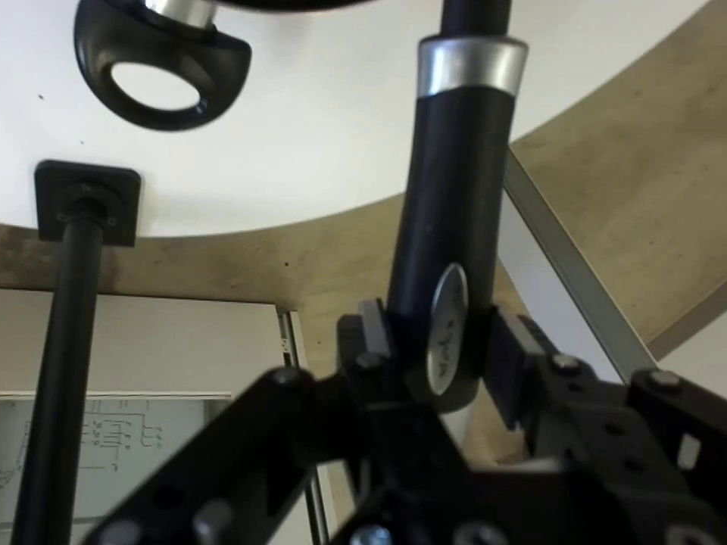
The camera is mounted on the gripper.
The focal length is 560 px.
What distance is the dark handle @ (x=459, y=174) from the camera at?

14.3cm

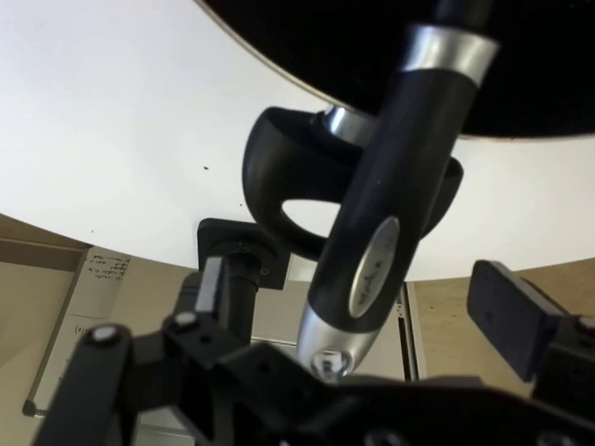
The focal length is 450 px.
What distance is the side grip @ (x=295, y=167) from the camera at?

16.0cm

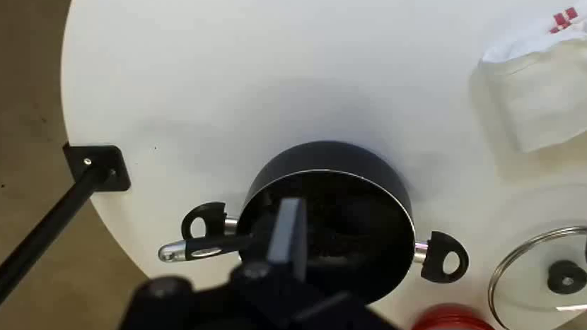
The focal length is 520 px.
What distance is the folded white cloth @ (x=564, y=90) from the camera at?

63.0cm

